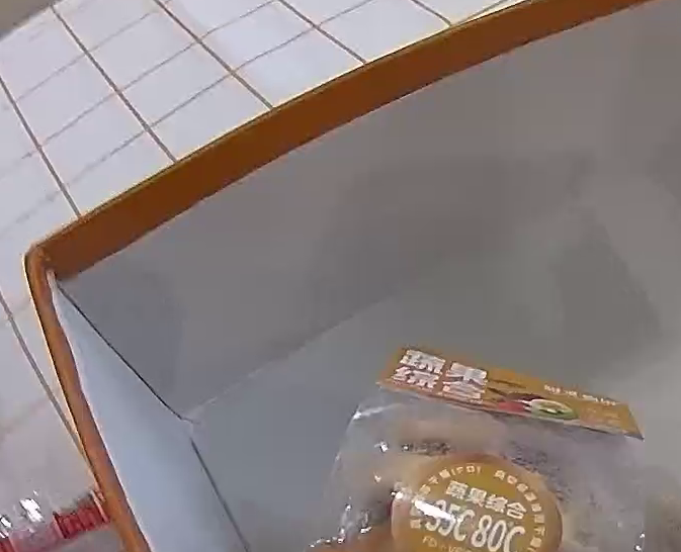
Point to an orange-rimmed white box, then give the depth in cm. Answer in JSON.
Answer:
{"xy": [467, 34], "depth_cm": 19.3}

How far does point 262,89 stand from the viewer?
357 millimetres

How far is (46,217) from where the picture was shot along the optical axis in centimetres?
34.0

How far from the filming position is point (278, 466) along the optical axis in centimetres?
25.6

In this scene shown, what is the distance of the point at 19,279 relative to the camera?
0.32 meters

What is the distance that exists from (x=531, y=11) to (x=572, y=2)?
0.01m

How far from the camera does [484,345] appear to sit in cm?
26.7

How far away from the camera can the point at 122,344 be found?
21.5 centimetres

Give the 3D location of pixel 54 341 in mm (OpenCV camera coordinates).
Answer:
(-65, 12, 163)

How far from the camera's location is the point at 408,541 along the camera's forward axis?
0.413 ft

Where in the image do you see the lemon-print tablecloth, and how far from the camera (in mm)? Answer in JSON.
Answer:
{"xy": [225, 2], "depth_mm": 404}

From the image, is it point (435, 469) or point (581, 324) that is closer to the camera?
point (435, 469)

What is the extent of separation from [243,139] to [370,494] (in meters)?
0.09

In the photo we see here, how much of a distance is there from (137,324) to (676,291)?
19.6cm

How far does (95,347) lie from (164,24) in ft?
0.88

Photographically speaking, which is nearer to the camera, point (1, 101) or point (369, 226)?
point (369, 226)

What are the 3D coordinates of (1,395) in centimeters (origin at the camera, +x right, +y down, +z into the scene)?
(-14.4, 4.4, 29.2)

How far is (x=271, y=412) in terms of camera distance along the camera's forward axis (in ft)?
0.87
